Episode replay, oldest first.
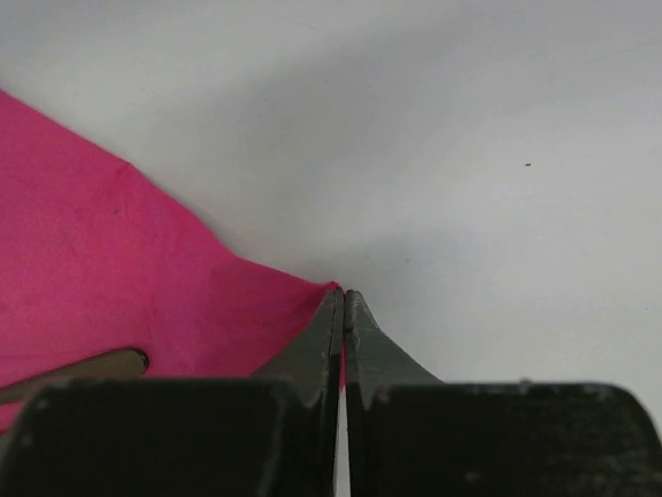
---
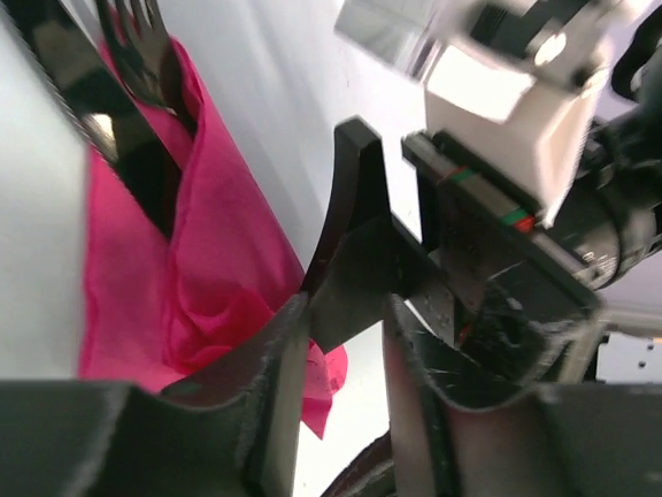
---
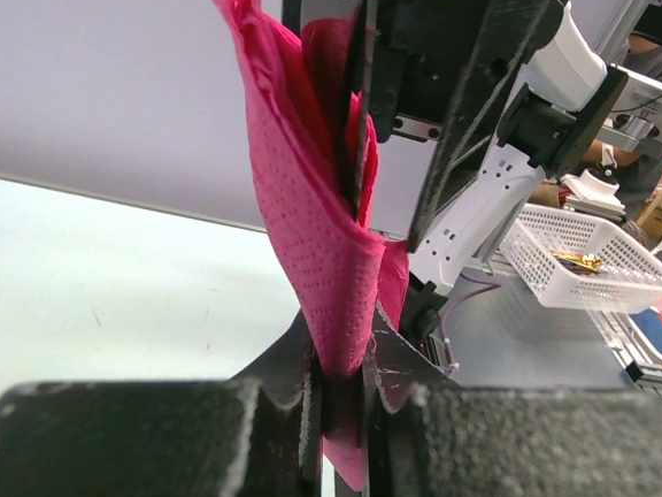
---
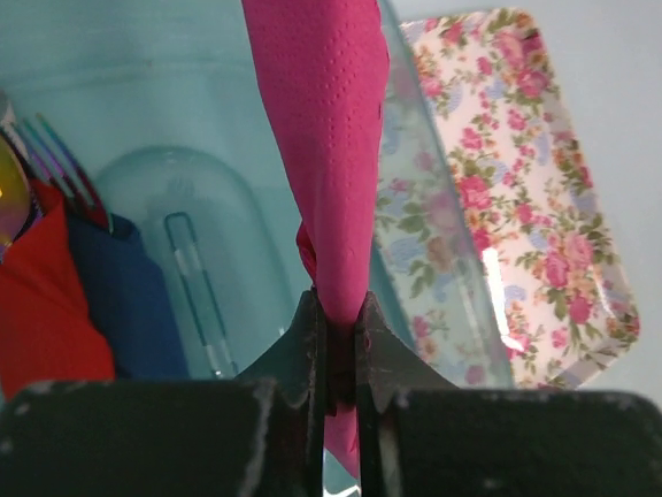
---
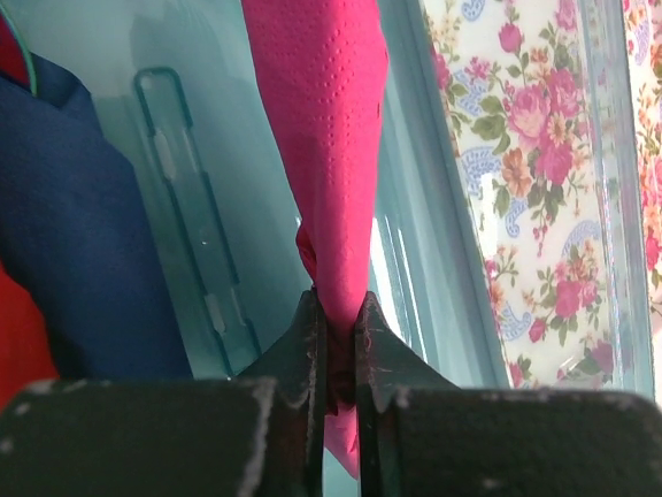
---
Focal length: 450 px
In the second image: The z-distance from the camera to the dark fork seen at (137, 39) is 15cm.
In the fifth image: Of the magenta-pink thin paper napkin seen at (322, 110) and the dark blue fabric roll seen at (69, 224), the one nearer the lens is the magenta-pink thin paper napkin.
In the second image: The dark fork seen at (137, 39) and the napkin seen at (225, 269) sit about 9cm from each other.
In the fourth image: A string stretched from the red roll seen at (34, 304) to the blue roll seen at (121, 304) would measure 3cm.
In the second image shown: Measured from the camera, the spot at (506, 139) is 12cm away.
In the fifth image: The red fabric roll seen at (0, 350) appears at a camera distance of 10cm.
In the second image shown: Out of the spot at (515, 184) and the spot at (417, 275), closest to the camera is the spot at (515, 184).
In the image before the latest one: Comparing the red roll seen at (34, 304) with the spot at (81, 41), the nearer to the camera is the red roll seen at (34, 304).
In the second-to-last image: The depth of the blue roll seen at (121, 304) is 21cm.
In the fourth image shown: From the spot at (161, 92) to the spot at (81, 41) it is 4cm.
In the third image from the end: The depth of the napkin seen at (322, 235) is 9cm.
